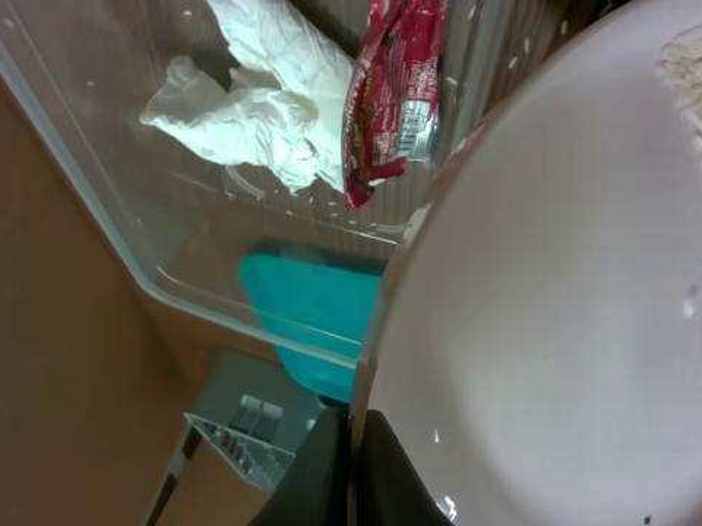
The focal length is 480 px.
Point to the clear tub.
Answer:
(107, 190)

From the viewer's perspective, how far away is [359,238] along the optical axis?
0.361m

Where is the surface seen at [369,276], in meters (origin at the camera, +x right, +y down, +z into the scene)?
(0.015, 0.012, 0.395)

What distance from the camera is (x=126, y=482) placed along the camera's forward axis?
76.3 cm

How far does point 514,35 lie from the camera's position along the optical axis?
0.207 m

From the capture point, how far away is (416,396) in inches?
4.08

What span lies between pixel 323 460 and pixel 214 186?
0.322 m

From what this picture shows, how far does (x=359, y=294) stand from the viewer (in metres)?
0.422

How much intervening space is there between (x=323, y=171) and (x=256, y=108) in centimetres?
6.5

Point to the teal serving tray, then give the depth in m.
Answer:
[312,298], 0.458 m

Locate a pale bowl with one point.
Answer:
[575,306]

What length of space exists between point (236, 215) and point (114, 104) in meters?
0.118

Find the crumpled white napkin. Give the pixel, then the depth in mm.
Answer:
(253,95), 242 mm

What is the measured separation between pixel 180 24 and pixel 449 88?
0.150 m

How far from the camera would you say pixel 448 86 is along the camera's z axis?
232mm

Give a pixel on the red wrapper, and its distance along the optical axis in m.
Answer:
(391, 88), 0.212 m

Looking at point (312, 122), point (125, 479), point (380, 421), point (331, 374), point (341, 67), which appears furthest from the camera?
point (125, 479)

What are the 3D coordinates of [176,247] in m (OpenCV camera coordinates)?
(-0.115, -0.010, 0.312)

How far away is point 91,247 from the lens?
1.721ft

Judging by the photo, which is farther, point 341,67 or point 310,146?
point 310,146

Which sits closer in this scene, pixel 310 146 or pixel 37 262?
pixel 310 146

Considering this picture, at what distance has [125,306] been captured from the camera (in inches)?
24.53
